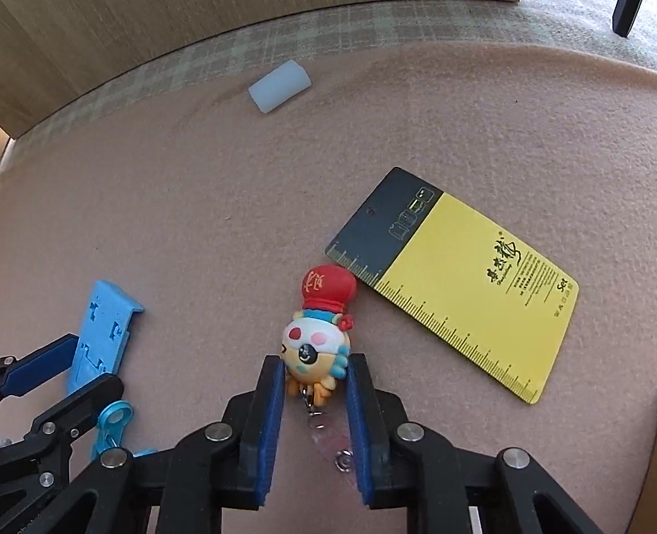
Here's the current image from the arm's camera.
Camera-to-spot at pixel (384,215) range in m?
Answer: 0.132
Camera-to-spot at pixel (52,61) range in m?
Answer: 0.193
Camera-to-spot at pixel (106,423) range in m?
Answer: 0.130
Camera-to-spot at pixel (222,316) range in m?
Answer: 0.142
Camera-to-spot at pixel (362,193) range in m?
Answer: 0.140
Camera-to-spot at pixel (461,77) range in m?
Answer: 0.143
Are the camera and the spot at pixel (523,460) less than 0.03 m apart? True or false?
Answer: False.
What distance separates the spot at pixel (362,193) from the spot at pixel (222,316) in m?
Answer: 0.078
